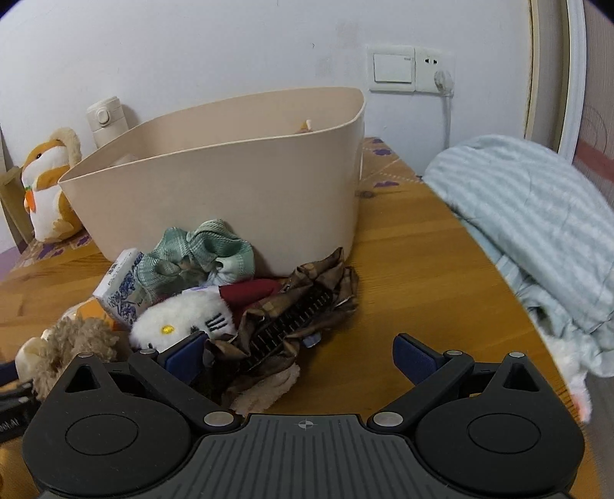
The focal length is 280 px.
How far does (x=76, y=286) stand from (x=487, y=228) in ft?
1.586

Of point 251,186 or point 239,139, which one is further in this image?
point 239,139

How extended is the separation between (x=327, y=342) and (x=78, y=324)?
0.525 feet

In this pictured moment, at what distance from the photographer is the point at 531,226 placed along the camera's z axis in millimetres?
247

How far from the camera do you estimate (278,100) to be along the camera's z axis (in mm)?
295

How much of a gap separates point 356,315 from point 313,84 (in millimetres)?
396

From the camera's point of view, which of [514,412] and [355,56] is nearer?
[514,412]

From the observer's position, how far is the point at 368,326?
18.9 centimetres

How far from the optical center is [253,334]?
0.137m

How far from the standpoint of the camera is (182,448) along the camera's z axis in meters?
0.045

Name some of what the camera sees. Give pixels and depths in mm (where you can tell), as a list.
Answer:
- wall socket [434, 69]: 381 mm
- white plush clip [188, 319]: 151 mm
- green scrunchie [200, 257]: 172 mm
- brown plaid hair clip [296, 319]
- striped blue quilt [537, 230]: 240 mm
- beige tub [238, 192]: 163 mm

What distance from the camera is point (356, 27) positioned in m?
0.336

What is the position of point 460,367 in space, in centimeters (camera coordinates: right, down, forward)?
(4.9, 3.0, 7.7)

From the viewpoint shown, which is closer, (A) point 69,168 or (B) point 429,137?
(A) point 69,168

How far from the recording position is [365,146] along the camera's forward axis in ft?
1.431

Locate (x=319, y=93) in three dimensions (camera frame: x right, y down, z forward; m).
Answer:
(0.016, -0.198, 0.277)

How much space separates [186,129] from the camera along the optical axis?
1.097ft

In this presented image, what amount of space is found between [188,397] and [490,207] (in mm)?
341
